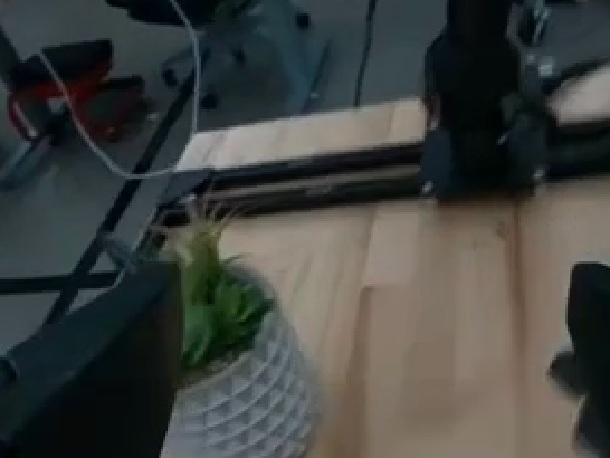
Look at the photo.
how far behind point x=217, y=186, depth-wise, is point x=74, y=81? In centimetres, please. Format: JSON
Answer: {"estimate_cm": 201.6}
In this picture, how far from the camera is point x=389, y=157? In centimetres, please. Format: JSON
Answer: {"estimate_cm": 80.7}
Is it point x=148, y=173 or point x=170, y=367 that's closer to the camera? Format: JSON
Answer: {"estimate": "point x=170, y=367"}
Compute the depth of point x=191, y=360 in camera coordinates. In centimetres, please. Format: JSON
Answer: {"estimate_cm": 49.3}
